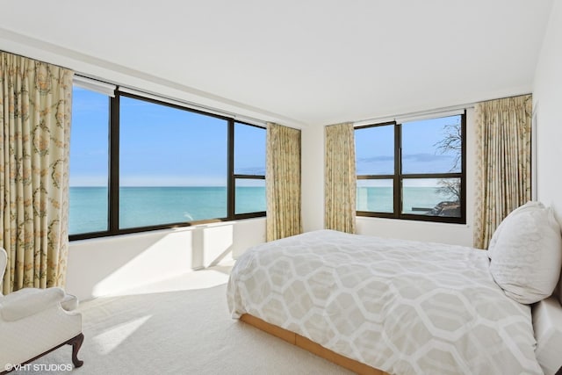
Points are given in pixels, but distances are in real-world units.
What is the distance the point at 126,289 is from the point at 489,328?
11.0 ft

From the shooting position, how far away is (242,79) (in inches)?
123

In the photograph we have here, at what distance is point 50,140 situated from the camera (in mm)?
2584

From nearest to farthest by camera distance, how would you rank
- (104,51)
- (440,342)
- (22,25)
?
(440,342) < (22,25) < (104,51)

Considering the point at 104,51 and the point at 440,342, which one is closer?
the point at 440,342

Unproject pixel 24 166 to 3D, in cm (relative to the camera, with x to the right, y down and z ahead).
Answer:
(-231, -19, 242)

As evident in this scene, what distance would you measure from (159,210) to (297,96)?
1040cm

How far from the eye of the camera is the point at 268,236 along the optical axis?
492 centimetres

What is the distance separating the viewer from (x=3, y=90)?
7.59 ft

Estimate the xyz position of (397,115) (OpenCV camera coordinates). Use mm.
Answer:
(1891, -1170, 4375)

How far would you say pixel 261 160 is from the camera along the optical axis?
7027 millimetres

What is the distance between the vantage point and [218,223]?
14.0 feet

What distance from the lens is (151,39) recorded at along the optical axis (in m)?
2.27

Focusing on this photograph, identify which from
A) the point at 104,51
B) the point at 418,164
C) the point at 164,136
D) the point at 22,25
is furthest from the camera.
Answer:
the point at 164,136

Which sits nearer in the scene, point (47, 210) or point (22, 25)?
point (22, 25)

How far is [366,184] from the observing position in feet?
16.1

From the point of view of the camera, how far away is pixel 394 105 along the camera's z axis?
418 cm

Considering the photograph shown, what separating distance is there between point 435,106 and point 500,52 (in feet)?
4.96

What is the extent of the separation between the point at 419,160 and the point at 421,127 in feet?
1.79

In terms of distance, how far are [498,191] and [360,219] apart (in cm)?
199

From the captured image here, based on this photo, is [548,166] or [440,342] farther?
[548,166]

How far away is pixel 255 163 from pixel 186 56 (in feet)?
17.4

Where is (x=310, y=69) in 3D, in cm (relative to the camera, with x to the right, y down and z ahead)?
(31, -125, 287)
